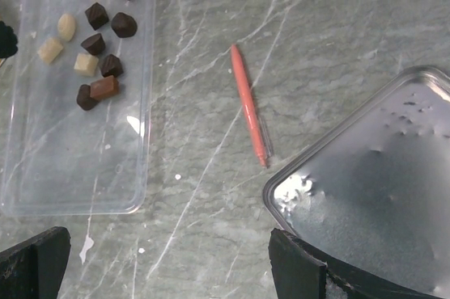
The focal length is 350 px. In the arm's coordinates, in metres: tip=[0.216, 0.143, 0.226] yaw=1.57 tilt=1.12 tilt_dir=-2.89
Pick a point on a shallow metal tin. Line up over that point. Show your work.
Shallow metal tin: at (396, 194)
Spot straight below the gripper: (282, 249)
Error right in the image ≈ 0.098 m
Error up in the image ≈ 0.045 m
Image right, in the arm's axes = (cos(yaw), sin(yaw)) = (cos(1.57), sin(1.57)) = (0.001, 1.000)
Image up, in the arm's axes = (-sin(yaw), cos(yaw)) = (-1.000, 0.001)
Move = error right × image right + error up × image up = 0.098 × (0.001, 1.000) + 0.045 × (-1.000, 0.001) = (-0.045, 0.098) m
Target = tip + move = (0.216, 0.143) + (-0.045, 0.098) = (0.171, 0.241) m
Distance to move = √((-0.045)² + 0.098²) = 0.108 m
Lined up before the move (within 0.02 m)? 0.108 ≥ 0.02, so no
